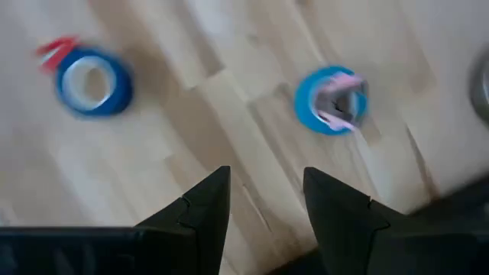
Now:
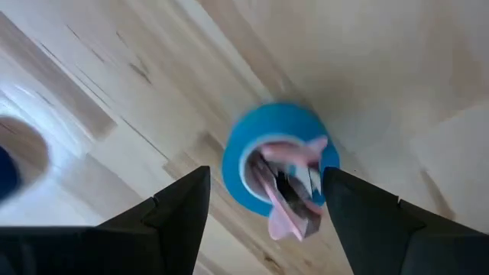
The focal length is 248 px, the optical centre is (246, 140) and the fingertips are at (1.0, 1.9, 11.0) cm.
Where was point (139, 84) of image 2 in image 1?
[250, 46]
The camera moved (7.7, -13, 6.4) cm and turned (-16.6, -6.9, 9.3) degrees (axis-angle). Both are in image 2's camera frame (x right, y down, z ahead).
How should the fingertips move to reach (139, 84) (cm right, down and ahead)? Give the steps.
In image 1: (250, 46)
Lens distortion: small
Without the rotation = (250, 46) rotated by (16.6, 6.9, -9.3) degrees = (259, -52)
Shift in y = -52 - 84 = -136 px
Pixels from centre = -52 - 140 = -192 px
Depth = (focal length × move down - pixels from centre × move ahead) / shift = (248 × (-13) - (-192) × 6.4) / (-136) = (-3224 - (-1228.8)) / (-136) = -1995.2 / (-136) = 14.7 cm
Right of the camera = (x - centre x) × depth / focal length = (139 - 246) × 14.7 / 248 = -6.3 cm
Down from the camera = (y - centre y) × depth / focal length = (84 - 140) × 14.7 / 248 = -3.3 cm
From the fingertips = (right, down, depth) - fingertips = (-6.3, -3.3, 14.7) - (1.0, 1.9, 11.0) = (-7.3, -5.2, 3.7) cm
Between the fingers? no
